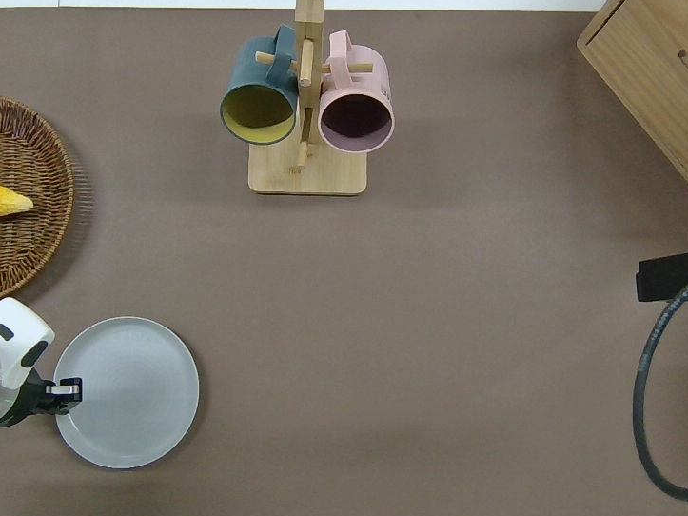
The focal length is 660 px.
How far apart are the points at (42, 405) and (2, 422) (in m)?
0.068
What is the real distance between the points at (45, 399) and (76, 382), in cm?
3.7
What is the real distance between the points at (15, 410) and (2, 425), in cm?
2.8
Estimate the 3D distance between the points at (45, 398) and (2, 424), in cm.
5.1
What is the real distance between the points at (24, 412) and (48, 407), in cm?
7.0
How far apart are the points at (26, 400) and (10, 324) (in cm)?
8.7
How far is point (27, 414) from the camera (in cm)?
69.5
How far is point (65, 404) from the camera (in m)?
0.768
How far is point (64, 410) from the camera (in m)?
0.817
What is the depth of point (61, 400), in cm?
78.1
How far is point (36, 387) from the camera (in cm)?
70.0
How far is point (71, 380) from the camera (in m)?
0.748
